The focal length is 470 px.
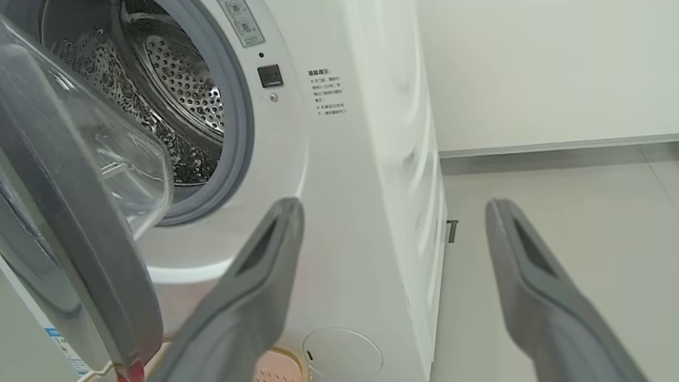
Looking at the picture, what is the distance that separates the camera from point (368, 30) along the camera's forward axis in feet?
1.59

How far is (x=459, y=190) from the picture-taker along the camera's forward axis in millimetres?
1178

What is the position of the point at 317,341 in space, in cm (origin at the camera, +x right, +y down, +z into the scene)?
(-3.1, 20.7, 63.5)

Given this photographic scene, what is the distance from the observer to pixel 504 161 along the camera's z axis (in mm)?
1260

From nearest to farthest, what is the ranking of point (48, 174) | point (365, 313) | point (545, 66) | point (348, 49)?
point (48, 174)
point (348, 49)
point (365, 313)
point (545, 66)

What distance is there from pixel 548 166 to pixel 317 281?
2.757 ft

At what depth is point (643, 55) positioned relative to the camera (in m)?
0.94

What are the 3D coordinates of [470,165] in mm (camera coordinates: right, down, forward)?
(369, -74, 1287)

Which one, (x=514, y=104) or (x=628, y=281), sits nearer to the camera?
(x=628, y=281)

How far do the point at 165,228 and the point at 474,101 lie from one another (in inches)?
30.43

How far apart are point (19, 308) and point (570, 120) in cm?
141.2

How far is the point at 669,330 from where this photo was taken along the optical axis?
641 mm

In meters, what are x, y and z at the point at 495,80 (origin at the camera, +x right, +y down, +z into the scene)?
(0.360, -0.257, 1.054)

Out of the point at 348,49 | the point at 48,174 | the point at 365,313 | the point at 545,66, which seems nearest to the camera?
the point at 48,174

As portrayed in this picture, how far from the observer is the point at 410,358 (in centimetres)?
61.9

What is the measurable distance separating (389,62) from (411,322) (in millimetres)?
333

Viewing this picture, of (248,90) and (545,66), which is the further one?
(545,66)

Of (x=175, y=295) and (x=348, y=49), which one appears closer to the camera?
(x=348, y=49)

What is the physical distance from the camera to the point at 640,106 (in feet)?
3.24

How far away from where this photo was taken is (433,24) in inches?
40.82

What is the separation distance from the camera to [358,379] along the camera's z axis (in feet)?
2.16

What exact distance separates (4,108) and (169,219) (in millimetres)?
354

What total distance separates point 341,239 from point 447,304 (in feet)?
1.19
